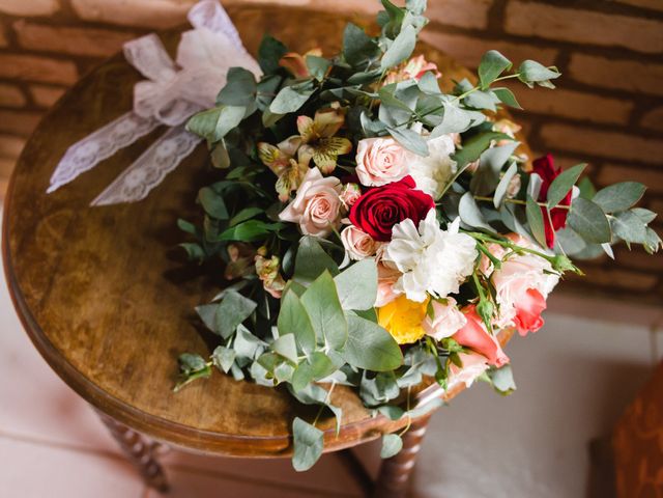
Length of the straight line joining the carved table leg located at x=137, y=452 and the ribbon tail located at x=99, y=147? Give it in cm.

34.6 centimeters

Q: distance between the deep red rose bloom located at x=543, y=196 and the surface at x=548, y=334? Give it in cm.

60.5 centimeters

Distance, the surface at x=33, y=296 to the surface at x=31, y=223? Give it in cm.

7.4 centimeters

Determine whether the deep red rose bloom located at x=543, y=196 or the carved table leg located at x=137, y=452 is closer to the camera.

the deep red rose bloom

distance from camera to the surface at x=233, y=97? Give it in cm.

85.7 centimeters

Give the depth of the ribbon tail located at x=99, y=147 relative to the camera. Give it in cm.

97.3 centimeters

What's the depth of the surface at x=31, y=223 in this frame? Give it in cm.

94.0 centimeters

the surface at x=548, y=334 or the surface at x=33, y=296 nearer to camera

the surface at x=33, y=296

